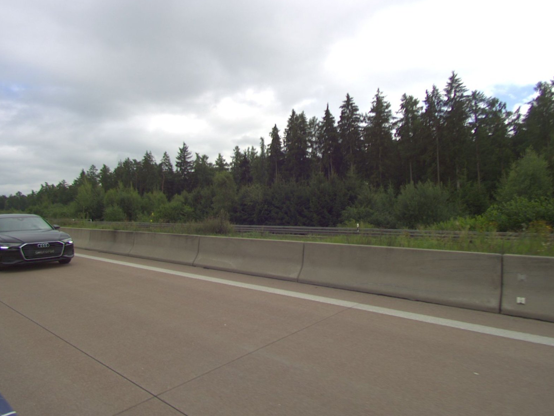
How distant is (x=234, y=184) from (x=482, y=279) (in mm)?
54415

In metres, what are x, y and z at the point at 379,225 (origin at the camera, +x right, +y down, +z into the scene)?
(11.99, 1.93, 42.06)

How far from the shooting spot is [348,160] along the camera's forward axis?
76.5m

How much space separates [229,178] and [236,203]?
407 centimetres

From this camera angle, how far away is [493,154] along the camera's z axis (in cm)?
8144

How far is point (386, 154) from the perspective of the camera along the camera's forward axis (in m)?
75.9

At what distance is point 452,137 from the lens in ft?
222

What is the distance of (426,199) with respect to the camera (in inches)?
1534

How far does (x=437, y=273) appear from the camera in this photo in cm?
579

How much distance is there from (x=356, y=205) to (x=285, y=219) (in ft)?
33.0

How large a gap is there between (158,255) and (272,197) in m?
44.3

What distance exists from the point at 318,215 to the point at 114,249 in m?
36.6

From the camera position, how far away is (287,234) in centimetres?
1035

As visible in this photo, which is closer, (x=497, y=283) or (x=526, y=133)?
(x=497, y=283)

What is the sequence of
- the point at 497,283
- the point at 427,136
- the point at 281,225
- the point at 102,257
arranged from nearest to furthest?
1. the point at 497,283
2. the point at 102,257
3. the point at 281,225
4. the point at 427,136

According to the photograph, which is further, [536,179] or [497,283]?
[536,179]

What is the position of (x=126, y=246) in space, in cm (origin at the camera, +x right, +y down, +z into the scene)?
(-523, 130, 1201)

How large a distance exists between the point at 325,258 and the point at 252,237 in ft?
9.26

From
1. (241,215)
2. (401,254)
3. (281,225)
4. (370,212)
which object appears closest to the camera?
(401,254)

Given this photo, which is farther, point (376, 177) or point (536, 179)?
point (376, 177)

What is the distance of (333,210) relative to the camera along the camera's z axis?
151 ft

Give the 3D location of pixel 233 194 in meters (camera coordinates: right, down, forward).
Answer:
(-7.19, -2.13, 57.94)

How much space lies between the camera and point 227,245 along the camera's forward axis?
890 cm
